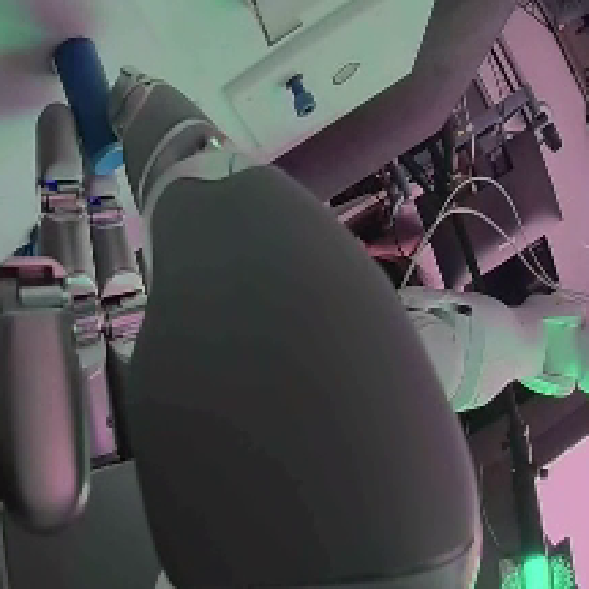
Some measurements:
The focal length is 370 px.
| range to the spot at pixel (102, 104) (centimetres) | 10.0 |
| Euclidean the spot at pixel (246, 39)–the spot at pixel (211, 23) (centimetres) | 2.8 |
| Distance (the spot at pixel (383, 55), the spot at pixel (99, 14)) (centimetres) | 22.0 |
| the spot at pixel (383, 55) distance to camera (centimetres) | 26.1 |
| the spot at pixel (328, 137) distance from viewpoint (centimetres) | 39.8 |
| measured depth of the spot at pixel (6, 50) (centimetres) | 8.9 |
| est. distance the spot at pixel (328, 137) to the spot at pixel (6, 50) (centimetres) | 34.6 |
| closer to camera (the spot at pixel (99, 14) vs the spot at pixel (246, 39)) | spot at pixel (99, 14) |
